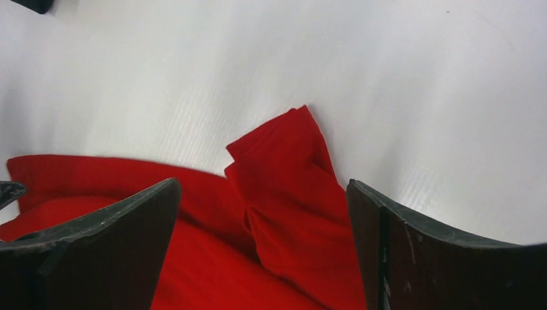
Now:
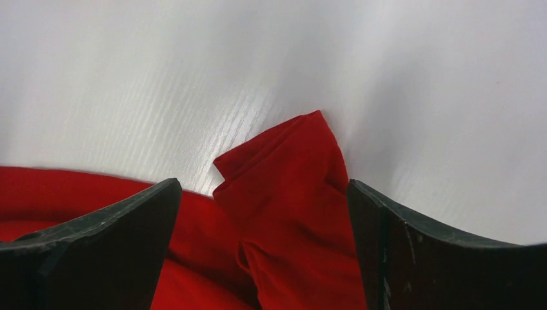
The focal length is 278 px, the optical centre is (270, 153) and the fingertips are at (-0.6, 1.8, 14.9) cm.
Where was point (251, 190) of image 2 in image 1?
[254, 168]
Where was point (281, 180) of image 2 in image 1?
[277, 160]
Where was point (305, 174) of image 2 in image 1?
[294, 154]
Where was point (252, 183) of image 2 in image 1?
[255, 163]
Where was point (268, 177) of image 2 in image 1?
[267, 158]
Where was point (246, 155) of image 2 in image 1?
[251, 141]
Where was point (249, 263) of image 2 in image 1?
[251, 226]
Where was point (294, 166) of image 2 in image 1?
[286, 148]
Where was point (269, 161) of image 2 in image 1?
[268, 145]
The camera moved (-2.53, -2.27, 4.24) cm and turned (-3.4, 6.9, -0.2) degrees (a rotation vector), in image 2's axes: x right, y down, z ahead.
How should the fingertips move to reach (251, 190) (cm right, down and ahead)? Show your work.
In image 1: (254, 168)
Lens distortion: small
With the camera's turn undone = (254, 168) rotated by (3.4, -6.9, 0.2) degrees = (220, 151)
Parallax in y = 151 - 190 = -39 px
Pixels from centre = 151 - 153 = -2 px
Depth = (focal length * move down - pixels from centre * move ahead) / parallax = (278 * (-2.27) - (-2) * 4.24) / (-39) = (-631.06 - (-8.48)) / (-39) = -622.58 / (-39) = 16.0 cm
Right of the camera = (x - centre x) * depth / focal length = (251 - 270) * 16.0 / 278 = -1.1 cm
Down from the camera = (y - centre y) * depth / focal length = (190 - 153) * 16.0 / 278 = 2.1 cm
From the fingertips = (right, down, depth) - fingertips = (-1.1, 2.1, 16.0) - (-0.6, 1.8, 14.9) = (-0.5, 0.3, 1.1) cm
Would the fingertips close on that exact spot? maybe
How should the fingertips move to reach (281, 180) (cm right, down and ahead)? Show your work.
In image 1: (277, 160)
Lens distortion: small
With the camera's turn undone = (277, 160) rotated by (3.4, -6.9, 0.2) degrees = (243, 143)
Parallax in x = 243 - 281 = -38 px
Pixels from centre = 243 - 270 = -27 px
Depth = (focal length * move right - pixels from centre * move ahead) / parallax = (278 * (-2.53) - (-27) * 4.24) / (-38) = (-703.34 - (-114.48)) / (-38) = -588.86 / (-38) = 15.5 cm
Right of the camera = (x - centre x) * depth / focal length = (281 - 270) * 15.5 / 278 = 0.6 cm
Down from the camera = (y - centre y) * depth / focal length = (180 - 153) * 15.5 / 278 = 1.5 cm
From the fingertips = (right, down, depth) - fingertips = (0.6, 1.5, 15.5) - (-0.6, 1.8, 14.9) = (1.2, -0.3, 0.6) cm
Would the fingertips close on that exact spot? maybe
